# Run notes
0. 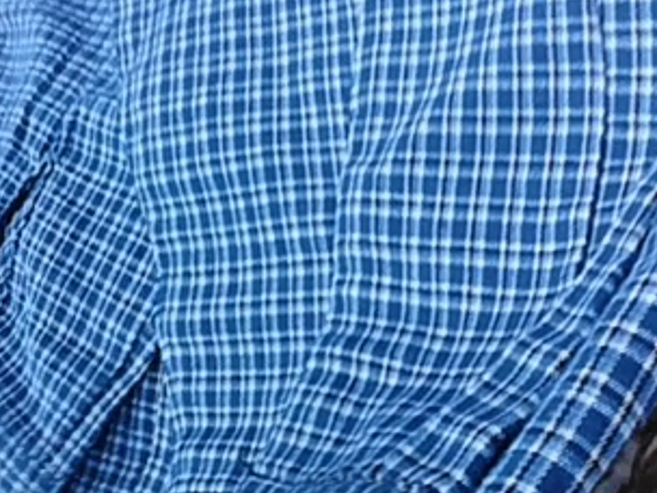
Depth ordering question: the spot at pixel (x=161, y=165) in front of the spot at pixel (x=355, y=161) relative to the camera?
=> No
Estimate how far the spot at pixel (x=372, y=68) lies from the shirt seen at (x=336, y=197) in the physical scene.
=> ~31 millimeters
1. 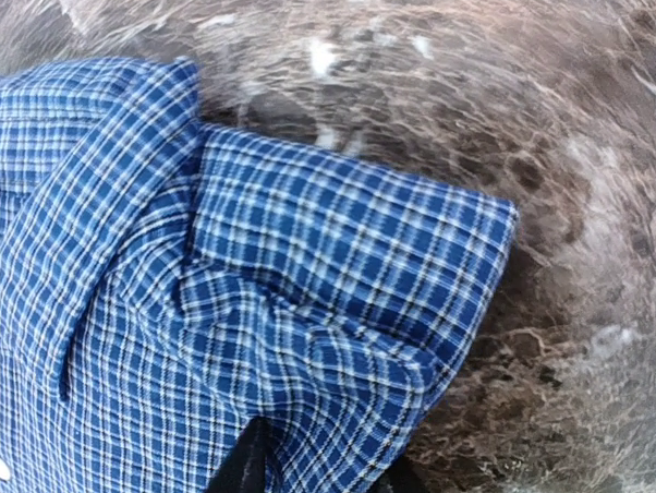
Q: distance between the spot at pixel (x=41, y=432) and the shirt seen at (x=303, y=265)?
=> ~127 millimeters
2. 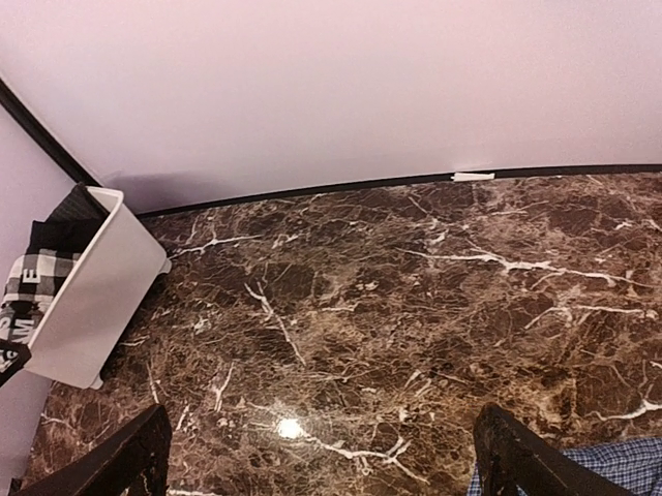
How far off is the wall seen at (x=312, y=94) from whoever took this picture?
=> ~454 millimeters
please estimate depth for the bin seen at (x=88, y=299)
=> ~462 millimeters
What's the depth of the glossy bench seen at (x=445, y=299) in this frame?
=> ~388 millimeters
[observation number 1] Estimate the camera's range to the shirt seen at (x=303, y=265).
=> ~86 millimeters
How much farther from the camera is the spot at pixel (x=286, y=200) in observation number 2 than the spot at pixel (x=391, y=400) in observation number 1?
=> 525 millimeters
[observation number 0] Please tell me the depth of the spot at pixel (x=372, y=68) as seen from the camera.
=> ~167 millimeters
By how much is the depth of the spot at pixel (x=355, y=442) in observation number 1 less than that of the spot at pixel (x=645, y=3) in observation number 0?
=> 60 millimeters
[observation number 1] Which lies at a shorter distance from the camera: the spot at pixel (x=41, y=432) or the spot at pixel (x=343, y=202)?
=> The spot at pixel (x=343, y=202)
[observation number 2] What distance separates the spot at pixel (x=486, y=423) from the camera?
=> ~86 millimeters
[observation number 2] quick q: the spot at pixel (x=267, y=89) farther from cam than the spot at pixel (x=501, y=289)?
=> Yes
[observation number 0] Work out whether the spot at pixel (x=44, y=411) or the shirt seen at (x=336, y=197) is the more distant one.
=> The spot at pixel (x=44, y=411)
